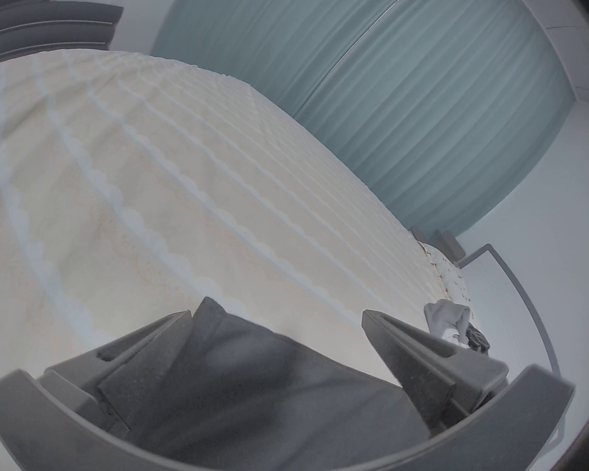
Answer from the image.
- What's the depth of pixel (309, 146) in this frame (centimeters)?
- ~69.1 centimeters
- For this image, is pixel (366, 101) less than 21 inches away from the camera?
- no
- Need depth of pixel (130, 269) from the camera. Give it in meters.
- ~0.097 meters
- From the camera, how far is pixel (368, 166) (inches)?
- ~50.7 inches
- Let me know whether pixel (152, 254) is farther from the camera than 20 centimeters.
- no
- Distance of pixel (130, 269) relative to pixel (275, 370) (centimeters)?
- ~12.7 centimeters
